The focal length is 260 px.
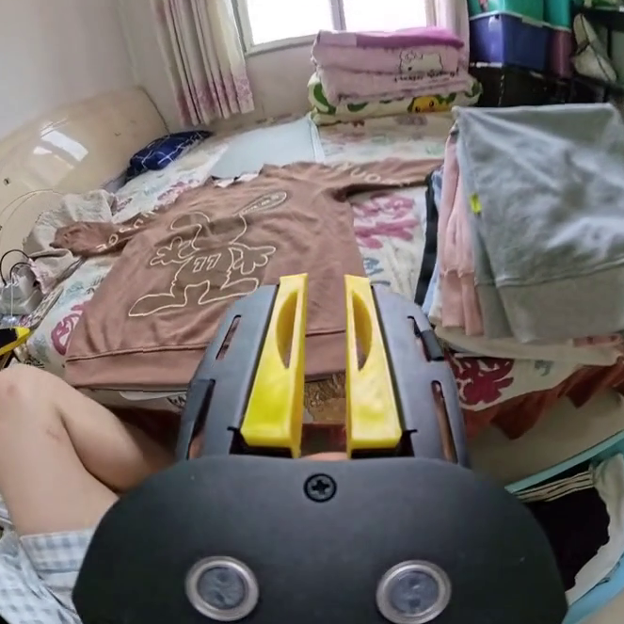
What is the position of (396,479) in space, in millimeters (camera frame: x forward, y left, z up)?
(50, -18, -37)

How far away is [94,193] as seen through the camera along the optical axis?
1.303 meters

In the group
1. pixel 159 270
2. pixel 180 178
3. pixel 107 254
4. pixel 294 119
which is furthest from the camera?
pixel 294 119

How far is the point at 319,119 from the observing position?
1701 millimetres

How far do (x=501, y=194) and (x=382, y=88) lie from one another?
68.10 inches

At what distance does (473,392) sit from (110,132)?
3169mm

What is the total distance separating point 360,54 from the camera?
49.67 inches

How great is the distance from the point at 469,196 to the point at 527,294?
221mm

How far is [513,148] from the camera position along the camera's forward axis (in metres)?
0.357

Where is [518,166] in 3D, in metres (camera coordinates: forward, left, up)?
(0.341, -0.370, 0.253)

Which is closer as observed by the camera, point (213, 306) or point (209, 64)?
point (213, 306)

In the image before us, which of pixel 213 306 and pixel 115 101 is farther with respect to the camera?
pixel 115 101

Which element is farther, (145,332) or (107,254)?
(107,254)

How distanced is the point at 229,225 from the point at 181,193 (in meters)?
0.601

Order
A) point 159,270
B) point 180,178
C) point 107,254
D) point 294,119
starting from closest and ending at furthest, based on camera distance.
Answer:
1. point 159,270
2. point 107,254
3. point 180,178
4. point 294,119

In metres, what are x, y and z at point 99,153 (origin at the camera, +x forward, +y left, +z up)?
(1.646, 1.918, 1.335)

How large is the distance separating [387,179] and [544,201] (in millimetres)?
769

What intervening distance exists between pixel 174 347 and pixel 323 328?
33.5 cm

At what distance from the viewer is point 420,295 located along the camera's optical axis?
0.545 m

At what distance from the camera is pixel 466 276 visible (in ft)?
1.356

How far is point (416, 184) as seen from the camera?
89.1 cm

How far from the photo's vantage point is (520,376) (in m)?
0.460

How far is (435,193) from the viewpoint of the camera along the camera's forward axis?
659 mm
